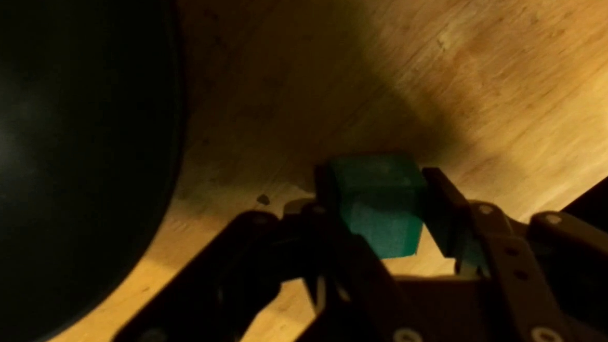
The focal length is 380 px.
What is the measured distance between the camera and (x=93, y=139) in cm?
13.7

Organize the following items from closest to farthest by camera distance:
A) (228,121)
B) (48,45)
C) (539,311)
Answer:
1. (539,311)
2. (48,45)
3. (228,121)

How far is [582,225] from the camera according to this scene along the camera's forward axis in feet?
0.377

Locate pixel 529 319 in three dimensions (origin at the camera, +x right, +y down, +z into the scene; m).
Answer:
(0.042, 0.028, 0.070)

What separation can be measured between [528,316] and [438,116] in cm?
11.0

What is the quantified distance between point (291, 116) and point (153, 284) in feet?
0.351

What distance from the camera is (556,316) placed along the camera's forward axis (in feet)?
0.238

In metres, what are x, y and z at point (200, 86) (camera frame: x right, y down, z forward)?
(-0.038, -0.031, 0.142)

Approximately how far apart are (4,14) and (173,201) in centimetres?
8.4

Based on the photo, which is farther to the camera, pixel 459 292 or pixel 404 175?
pixel 404 175

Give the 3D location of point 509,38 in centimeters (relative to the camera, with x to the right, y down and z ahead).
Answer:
(8.4, -5.4, 15.4)

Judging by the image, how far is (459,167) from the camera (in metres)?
0.183

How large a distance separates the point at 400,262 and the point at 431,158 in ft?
0.218

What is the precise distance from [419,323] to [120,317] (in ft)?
0.562

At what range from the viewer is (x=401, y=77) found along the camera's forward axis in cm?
15.4

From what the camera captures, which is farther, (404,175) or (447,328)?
(404,175)

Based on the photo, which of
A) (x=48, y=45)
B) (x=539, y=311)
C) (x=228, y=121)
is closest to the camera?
(x=539, y=311)

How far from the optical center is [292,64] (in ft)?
0.473

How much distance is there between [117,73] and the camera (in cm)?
12.8

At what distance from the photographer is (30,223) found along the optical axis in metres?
0.147

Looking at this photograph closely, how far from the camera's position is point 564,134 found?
18.7 centimetres

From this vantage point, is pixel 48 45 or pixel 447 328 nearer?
pixel 447 328

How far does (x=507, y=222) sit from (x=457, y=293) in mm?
43
